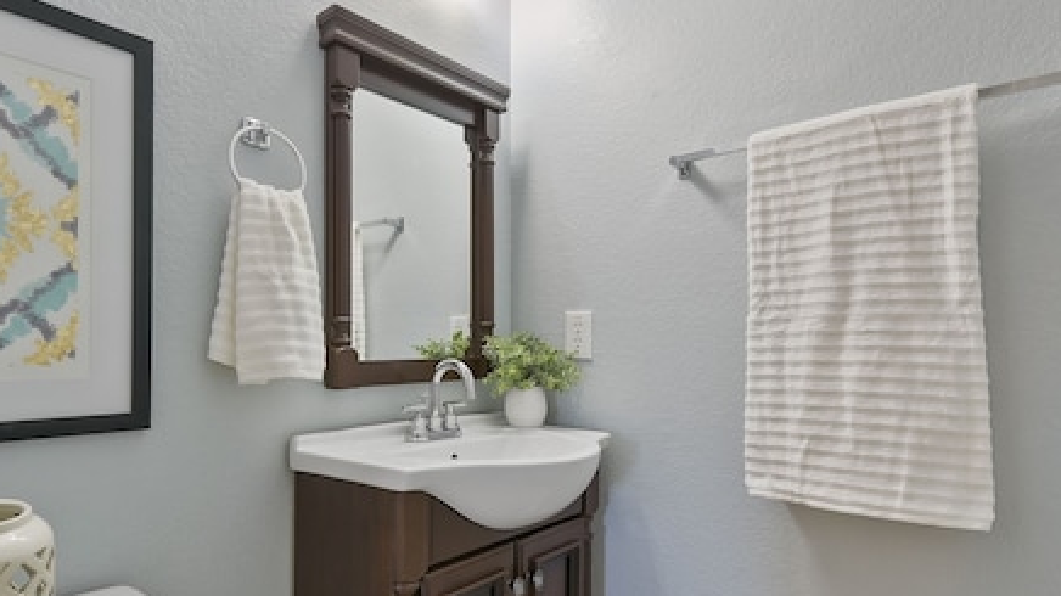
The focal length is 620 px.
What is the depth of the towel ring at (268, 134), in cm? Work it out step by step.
Opposite edges: (227, 156), (304, 156)
Real size ≈ 15.4 cm
Size in the image = 304 - 227 = 77 px
Depth = focal length × real size / size in the image = 620 × 15.4 / 77 = 124.0 cm
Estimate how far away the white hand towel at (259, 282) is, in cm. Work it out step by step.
Opposite edges: (251, 179), (250, 385)
Real size ≈ 39.2 cm
Size in the image = √((251 - 250)² + (385 - 179)²) = 206 px
Depth = focal length × real size / size in the image = 620 × 39.2 / 206 = 118.0 cm
